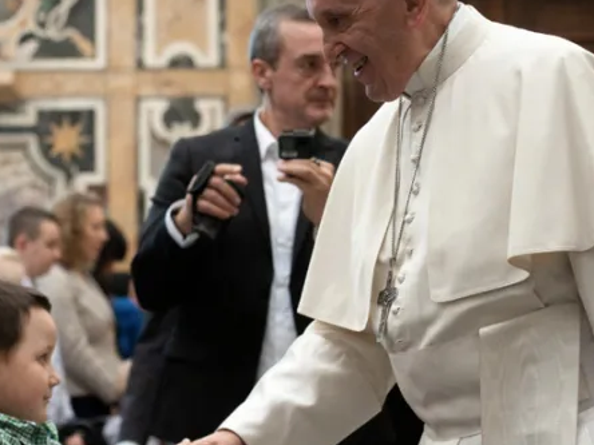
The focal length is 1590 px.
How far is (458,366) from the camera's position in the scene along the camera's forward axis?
274cm

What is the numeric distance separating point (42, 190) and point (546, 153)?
665cm

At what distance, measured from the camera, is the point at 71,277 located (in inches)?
242

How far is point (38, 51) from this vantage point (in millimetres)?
9144

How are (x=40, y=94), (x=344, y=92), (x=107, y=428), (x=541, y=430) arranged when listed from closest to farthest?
1. (x=541, y=430)
2. (x=107, y=428)
3. (x=344, y=92)
4. (x=40, y=94)

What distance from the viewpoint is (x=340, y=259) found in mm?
3138

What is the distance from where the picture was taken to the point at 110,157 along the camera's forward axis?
9.10 metres

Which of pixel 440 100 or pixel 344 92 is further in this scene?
pixel 344 92

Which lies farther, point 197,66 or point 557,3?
point 197,66

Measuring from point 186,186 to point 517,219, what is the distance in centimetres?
148

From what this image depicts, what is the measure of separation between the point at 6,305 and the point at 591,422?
52.9 inches

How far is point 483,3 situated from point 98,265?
214cm

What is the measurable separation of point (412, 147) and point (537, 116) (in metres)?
0.36

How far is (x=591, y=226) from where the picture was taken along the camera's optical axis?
259 centimetres

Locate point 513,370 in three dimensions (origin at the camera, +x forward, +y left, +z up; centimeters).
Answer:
(265, -36, -25)

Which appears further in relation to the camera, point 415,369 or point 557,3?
point 557,3

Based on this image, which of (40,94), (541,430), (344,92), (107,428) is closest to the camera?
(541,430)

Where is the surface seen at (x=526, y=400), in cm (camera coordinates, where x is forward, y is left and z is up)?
(264, -38, -29)

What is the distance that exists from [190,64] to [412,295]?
6.45 metres

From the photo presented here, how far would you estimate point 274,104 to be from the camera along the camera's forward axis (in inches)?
156

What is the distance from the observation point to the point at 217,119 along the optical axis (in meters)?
9.12

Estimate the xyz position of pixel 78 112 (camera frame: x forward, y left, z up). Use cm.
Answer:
(914, 126, 63)

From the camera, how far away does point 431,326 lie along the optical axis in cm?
277
